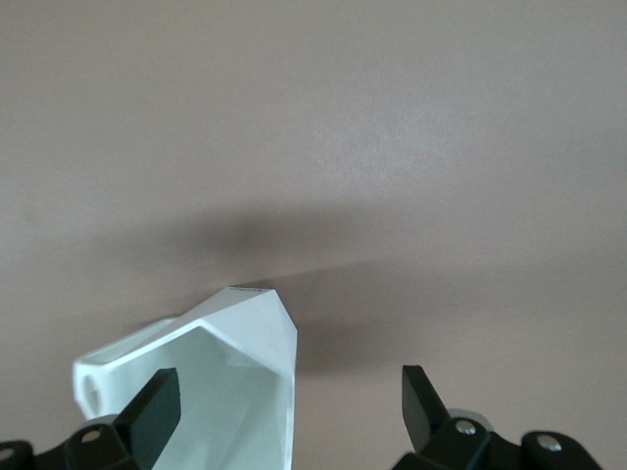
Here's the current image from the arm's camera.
What's the z-distance of pixel x=517, y=22 from the camera in millimetres? Number only.
Answer: 226
I'd like the distance from the camera to pixel x=256, y=148. Give it in millimetres. Number only.
Answer: 243
What's the z-distance of pixel x=312, y=154 from the camera in millimetres? Number only.
Answer: 242
Tell me how far into the scene pixel x=33, y=326 sits, measured from the camera. Give it in millimetres. Number only.
Answer: 264
what is distance of pixel x=115, y=369 to the camera
Give it in millimetres. Number only.
Answer: 176
distance from camera to pixel x=434, y=267 in millimetres? Number only.
Answer: 249
